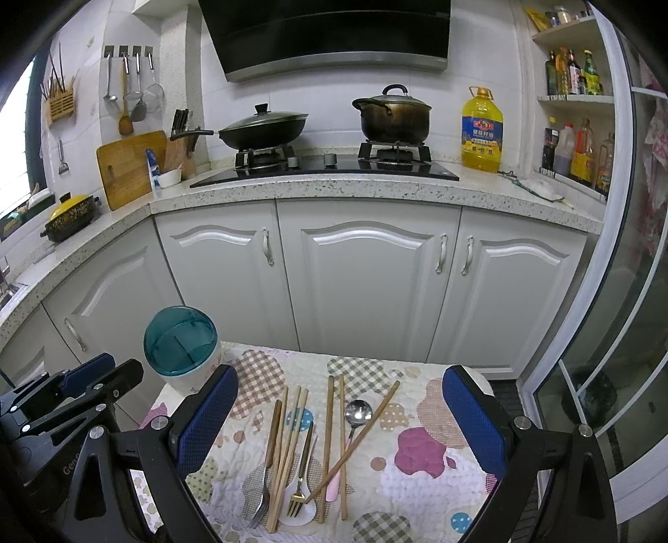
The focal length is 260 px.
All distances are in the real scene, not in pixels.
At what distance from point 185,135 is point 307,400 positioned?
3.146 feet

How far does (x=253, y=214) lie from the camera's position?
1.999 ft

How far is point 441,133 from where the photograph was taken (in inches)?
33.51

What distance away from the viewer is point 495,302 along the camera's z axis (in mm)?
652

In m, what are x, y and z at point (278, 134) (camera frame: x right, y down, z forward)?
(-0.187, -0.522, 0.694)

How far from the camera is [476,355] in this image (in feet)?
2.61

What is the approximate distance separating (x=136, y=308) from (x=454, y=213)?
3.059ft

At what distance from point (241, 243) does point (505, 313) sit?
2.649 feet

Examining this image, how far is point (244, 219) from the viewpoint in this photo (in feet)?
2.05

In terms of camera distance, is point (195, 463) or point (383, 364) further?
point (383, 364)

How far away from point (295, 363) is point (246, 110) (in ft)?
3.65

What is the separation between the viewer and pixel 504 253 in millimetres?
561

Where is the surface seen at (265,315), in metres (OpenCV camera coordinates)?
(-0.236, 0.064, 0.826)

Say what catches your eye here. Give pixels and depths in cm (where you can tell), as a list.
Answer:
- white spoon (299, 516): 22.8 cm
- silver fork (261, 506): 23.8 cm
- quilted cloth (418, 451): 29.9 cm
- glass door (626, 376)
- steel spoon (358, 412): 34.3 cm
- teal see-through divided lid (182, 341)

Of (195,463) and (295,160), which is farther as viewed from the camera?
(295,160)

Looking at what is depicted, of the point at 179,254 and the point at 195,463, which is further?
the point at 179,254

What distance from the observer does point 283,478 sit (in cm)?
27.1

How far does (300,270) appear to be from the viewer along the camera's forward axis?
695 mm
